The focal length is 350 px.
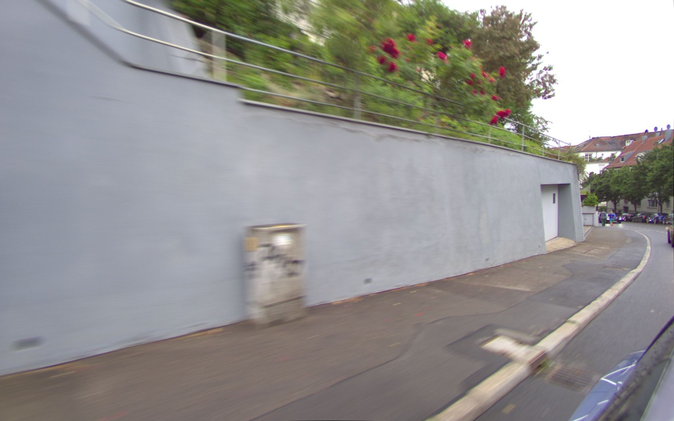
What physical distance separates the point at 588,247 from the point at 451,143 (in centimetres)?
913

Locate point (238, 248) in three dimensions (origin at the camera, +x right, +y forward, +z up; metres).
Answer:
(-1.10, 4.06, -0.47)

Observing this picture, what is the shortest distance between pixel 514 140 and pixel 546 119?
739 cm

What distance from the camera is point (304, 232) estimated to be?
4682 millimetres

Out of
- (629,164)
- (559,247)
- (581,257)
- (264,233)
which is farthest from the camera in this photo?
(629,164)

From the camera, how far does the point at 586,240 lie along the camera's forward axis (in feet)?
50.1

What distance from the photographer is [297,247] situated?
13.6 feet

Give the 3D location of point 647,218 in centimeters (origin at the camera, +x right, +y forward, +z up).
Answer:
(4754, 5257, -174)

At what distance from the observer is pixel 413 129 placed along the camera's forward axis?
6.51 meters

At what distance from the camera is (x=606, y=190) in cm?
6727

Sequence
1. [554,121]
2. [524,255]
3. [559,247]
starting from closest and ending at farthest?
[524,255] → [559,247] → [554,121]

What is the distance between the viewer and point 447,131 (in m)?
8.16

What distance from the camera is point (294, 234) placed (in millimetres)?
4107

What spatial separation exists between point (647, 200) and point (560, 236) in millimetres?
71084

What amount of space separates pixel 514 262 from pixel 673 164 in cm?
5198

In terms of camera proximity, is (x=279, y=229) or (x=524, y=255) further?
(x=524, y=255)

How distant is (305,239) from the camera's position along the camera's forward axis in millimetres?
4679

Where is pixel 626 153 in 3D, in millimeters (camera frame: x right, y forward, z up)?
(61396, 72891, 10692)

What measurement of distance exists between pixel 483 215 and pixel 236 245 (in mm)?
6131

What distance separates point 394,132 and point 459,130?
301 centimetres

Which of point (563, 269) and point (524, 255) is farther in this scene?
point (524, 255)

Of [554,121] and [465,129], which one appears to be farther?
[554,121]

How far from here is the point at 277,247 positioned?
3.89 meters
